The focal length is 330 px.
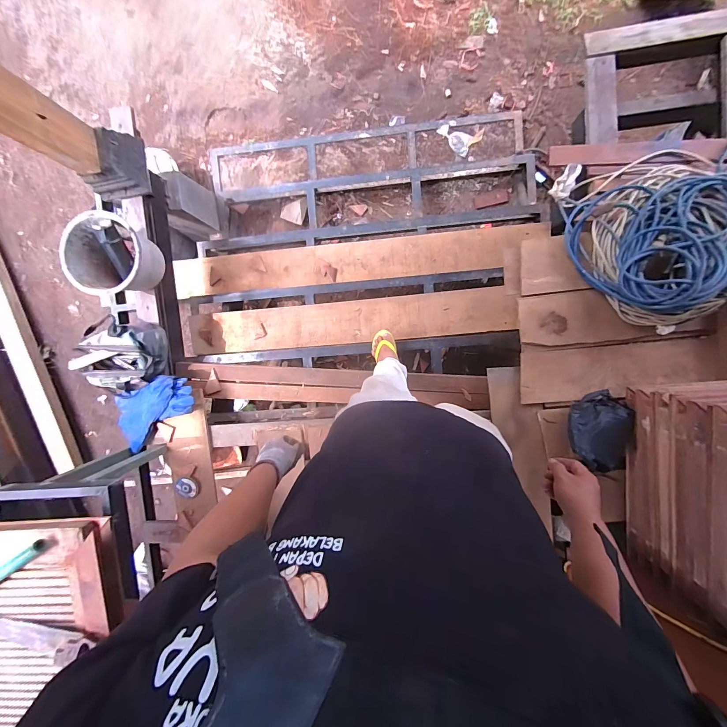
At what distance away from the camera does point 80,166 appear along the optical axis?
3.457ft

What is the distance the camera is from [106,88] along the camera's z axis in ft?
6.076

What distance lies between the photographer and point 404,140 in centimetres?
174.0

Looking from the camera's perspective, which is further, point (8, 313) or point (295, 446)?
point (8, 313)

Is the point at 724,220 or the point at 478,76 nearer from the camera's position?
the point at 724,220

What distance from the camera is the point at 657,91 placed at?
1.658 metres

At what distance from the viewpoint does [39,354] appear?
2015mm

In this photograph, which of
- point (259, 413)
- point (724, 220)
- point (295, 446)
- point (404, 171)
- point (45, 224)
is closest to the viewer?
point (295, 446)

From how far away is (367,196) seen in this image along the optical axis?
1.791 meters

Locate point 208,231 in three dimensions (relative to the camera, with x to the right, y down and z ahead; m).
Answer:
(-0.815, -0.695, 1.714)

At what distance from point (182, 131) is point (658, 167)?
7.330 feet

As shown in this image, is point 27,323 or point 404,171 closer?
point 404,171

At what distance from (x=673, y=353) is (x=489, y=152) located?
1.311m

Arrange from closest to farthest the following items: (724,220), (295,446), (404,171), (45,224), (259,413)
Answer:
(295,446)
(724,220)
(259,413)
(404,171)
(45,224)

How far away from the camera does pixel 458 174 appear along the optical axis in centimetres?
172.1

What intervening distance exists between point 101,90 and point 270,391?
6.697 ft

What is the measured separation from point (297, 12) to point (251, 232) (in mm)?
1149

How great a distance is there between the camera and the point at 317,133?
1751 millimetres

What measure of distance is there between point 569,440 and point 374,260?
1107mm

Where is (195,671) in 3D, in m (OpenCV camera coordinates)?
(-0.081, 0.149, 0.158)

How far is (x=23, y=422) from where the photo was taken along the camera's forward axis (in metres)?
2.024

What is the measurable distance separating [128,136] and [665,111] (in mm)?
1877

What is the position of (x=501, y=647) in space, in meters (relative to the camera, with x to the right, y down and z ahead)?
(0.079, 0.161, 0.185)
